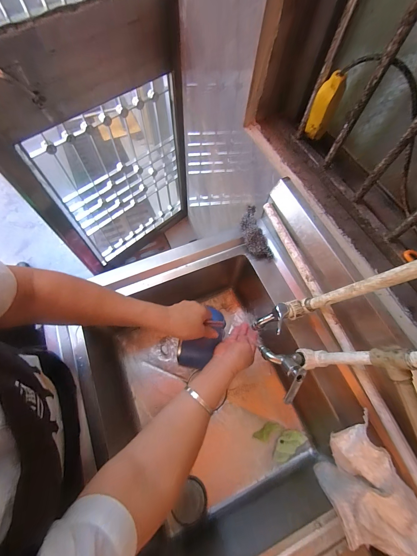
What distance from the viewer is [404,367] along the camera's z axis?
0.330m

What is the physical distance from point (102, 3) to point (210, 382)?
0.931 metres

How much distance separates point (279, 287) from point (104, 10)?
2.730 ft

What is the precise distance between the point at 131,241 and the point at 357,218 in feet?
3.816

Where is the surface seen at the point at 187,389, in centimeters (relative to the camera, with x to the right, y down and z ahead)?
(-3.6, 18.6, 40.5)

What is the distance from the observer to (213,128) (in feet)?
3.570

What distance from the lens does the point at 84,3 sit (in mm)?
593

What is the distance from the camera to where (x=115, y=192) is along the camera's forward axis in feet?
3.500

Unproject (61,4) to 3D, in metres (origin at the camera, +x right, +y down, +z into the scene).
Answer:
(-0.345, -0.641, 0.570)

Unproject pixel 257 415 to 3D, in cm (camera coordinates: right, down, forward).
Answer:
(13.2, 37.1, 65.6)

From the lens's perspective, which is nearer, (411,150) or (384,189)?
(411,150)

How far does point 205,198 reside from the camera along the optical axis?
149.1 centimetres

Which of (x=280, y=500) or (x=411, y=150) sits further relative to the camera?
(x=280, y=500)

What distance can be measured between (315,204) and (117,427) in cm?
65.4

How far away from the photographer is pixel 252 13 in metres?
0.704

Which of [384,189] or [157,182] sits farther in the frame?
[157,182]

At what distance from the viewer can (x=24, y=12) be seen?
1.763 feet

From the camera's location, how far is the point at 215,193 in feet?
4.810

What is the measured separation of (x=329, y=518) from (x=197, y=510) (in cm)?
29.0

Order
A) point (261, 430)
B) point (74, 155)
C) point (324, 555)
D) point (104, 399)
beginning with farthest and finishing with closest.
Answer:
point (74, 155), point (261, 430), point (104, 399), point (324, 555)

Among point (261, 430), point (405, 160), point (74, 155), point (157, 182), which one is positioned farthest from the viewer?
point (157, 182)

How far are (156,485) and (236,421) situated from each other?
1.373 ft

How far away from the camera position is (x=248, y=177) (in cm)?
137.5
